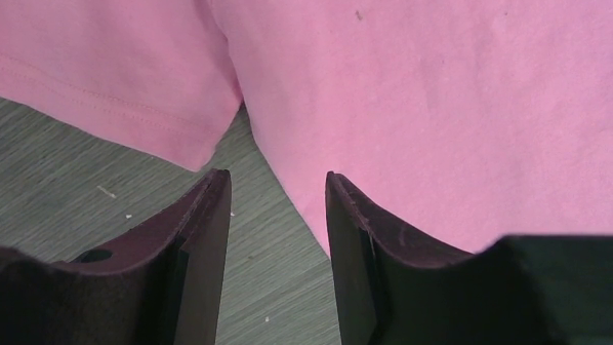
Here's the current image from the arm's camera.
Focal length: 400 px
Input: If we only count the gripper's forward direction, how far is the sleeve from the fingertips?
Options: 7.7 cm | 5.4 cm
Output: 7.7 cm
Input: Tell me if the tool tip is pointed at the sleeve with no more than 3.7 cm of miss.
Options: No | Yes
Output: No
